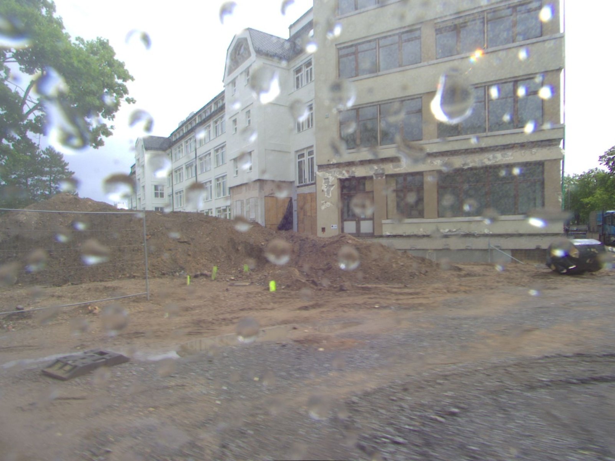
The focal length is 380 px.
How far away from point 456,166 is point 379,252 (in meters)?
10.6

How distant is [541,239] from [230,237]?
15.2 meters

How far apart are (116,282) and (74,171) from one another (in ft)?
222

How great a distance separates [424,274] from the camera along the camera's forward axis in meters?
11.4

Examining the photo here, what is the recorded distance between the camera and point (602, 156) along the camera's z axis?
155 feet

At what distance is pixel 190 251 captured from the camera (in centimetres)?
1338

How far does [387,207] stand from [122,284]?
15.9 m

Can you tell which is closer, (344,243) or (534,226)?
(344,243)

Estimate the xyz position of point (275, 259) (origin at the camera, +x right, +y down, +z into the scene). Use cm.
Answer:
(-115, 98, 1336)

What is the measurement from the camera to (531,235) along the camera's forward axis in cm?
1896

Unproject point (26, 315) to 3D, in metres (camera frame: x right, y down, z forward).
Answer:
(-5.23, 1.53, 7.00)

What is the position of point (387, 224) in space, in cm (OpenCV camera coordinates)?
(472, -33, 2223)

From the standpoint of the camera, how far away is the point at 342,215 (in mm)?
23871

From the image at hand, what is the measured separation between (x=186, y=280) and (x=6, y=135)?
817 centimetres

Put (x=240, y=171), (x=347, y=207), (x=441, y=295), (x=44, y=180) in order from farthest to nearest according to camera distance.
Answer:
1. (x=44, y=180)
2. (x=240, y=171)
3. (x=347, y=207)
4. (x=441, y=295)

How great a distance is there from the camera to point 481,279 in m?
11.6

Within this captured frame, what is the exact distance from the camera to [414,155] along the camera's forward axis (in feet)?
70.6

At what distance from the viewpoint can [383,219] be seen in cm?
2243

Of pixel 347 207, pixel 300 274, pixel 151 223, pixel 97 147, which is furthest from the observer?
pixel 347 207

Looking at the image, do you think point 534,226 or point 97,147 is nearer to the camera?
point 97,147

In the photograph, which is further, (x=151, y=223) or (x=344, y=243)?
(x=151, y=223)

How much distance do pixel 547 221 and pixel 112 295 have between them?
62.9 feet

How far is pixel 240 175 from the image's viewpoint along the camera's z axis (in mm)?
37947
